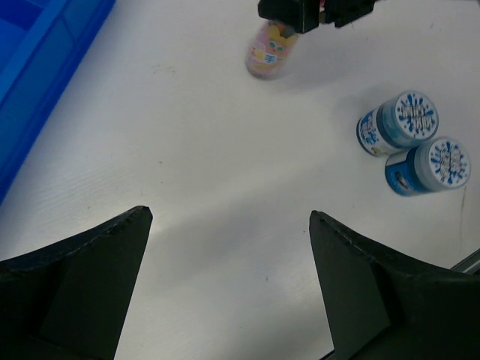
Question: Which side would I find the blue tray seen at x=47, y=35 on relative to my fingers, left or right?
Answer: left

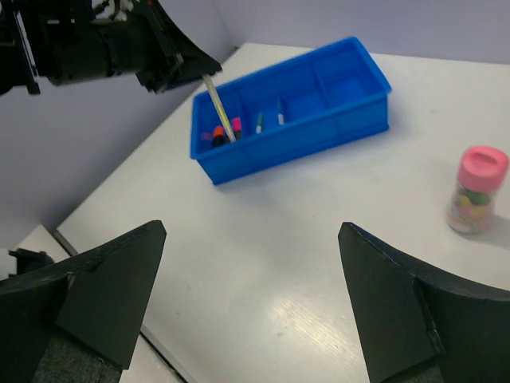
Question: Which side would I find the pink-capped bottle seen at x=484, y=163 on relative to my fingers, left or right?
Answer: right

